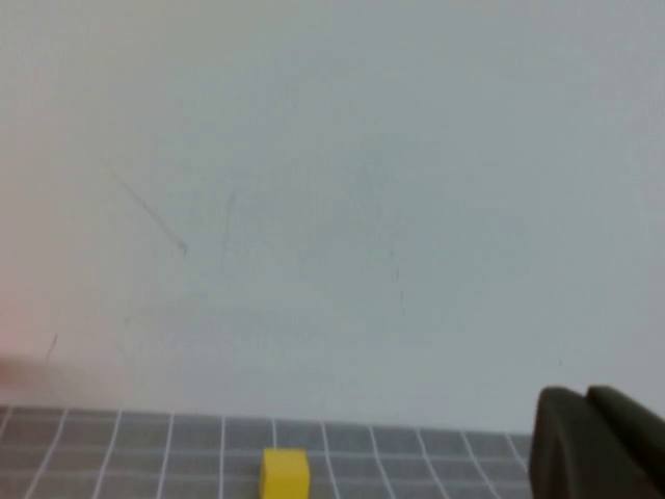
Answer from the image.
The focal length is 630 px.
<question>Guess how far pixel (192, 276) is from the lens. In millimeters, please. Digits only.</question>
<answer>558</answer>
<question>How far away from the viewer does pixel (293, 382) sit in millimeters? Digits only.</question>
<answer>595</answer>
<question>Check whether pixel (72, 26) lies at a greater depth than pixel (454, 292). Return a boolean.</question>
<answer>false</answer>
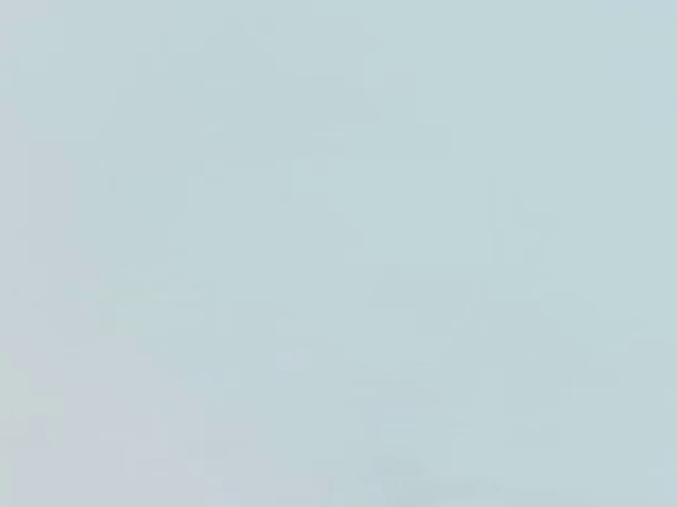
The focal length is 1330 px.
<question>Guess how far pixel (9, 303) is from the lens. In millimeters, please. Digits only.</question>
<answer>283</answer>
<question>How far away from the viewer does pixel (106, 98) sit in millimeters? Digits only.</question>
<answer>278</answer>
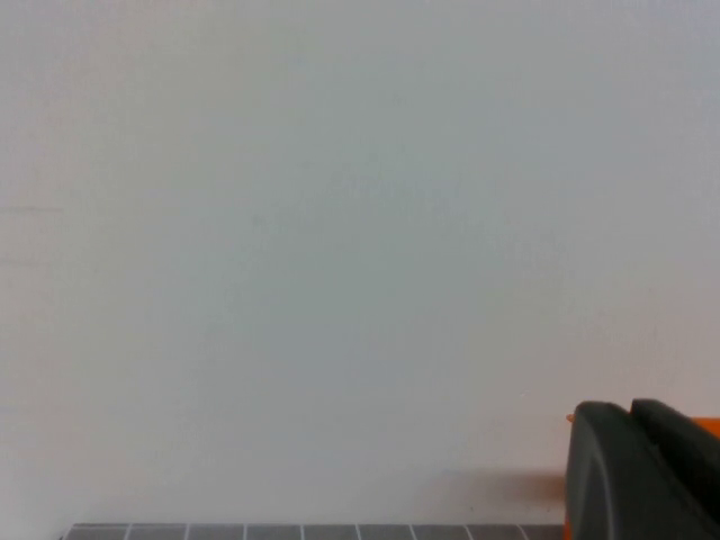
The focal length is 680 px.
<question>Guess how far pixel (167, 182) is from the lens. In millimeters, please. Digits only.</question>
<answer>550</answer>
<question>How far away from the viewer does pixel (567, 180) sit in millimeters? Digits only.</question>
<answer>586</answer>
